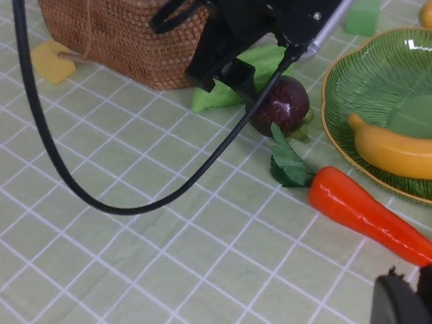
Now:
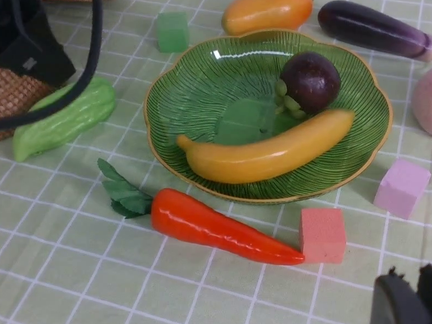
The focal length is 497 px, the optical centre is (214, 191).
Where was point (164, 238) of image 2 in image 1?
[316, 214]
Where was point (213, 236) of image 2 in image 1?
[369, 225]
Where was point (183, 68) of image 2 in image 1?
[369, 52]
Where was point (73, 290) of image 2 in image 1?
[221, 240]
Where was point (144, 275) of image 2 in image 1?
[290, 244]
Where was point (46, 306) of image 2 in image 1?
[196, 247]
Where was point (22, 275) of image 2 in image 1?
[179, 214]
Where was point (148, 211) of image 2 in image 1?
[307, 184]
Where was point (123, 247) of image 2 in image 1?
[274, 212]
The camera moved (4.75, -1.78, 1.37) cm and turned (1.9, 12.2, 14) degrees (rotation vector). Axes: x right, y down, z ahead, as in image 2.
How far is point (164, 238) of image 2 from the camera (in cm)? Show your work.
Same point in image 1: (316, 214)
Lens distortion: small
With the camera's turn undone = (316, 214) rotated by (-1.9, -12.2, -14) degrees = (214, 218)
Shift in x = 214 - 164 = 50 px
Pixels from centre = 214 - 214 = 0 px
Depth = (focal length * move right - pixels from centre * move ahead) / shift = (497 * 4.75 - 0 * 1.37) / 50 = (2360.75 - 0) / 50 = 2360.75 / 50 = 47.2 cm
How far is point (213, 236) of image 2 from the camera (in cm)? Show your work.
Same point in image 1: (369, 225)
Lens distortion: small
With the camera's turn undone = (369, 225) rotated by (-1.9, -12.2, -14) degrees = (265, 215)
Shift in x = 265 - 213 = 52 px
Pixels from centre = 265 - 214 = 51 px
Depth = (focal length * move right - pixels from centre * move ahead) / shift = (497 * 4.75 - 51 * 1.37) / 52 = (2360.75 - 69.87) / 52 = 2290.88 / 52 = 44.1 cm
